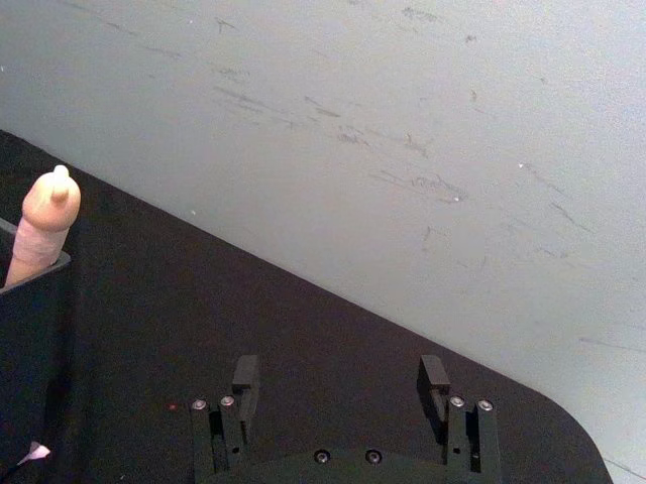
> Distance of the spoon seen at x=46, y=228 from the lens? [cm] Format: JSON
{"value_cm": 14.1}
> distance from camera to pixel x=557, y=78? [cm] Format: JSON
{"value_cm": 32.7}
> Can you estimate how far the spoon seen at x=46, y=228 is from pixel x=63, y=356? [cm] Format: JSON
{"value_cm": 16.5}
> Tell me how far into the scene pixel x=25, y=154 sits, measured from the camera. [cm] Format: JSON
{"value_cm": 46.2}
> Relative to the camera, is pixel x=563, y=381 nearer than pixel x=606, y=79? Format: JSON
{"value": false}
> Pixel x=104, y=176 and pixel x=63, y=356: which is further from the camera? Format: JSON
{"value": "pixel x=104, y=176"}
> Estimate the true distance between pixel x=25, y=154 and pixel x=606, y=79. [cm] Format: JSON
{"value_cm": 59.5}
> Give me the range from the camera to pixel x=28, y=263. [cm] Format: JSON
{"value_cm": 14.8}
